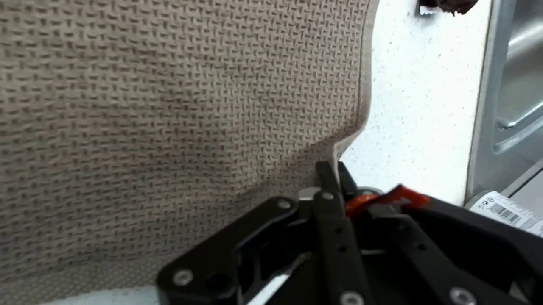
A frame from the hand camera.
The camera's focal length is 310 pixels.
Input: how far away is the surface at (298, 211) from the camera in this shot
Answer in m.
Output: 0.120 m from the camera.
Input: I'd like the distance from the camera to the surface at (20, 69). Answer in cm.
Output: 11.5 cm from the camera.
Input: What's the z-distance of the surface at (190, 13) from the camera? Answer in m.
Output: The surface at (190, 13) sits about 0.139 m away.
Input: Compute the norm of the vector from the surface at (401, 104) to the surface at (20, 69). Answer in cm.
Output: It's about 24.0 cm.
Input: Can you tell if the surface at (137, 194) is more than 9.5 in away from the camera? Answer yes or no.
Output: No
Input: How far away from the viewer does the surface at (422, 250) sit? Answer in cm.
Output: Looks like 8.7 cm.
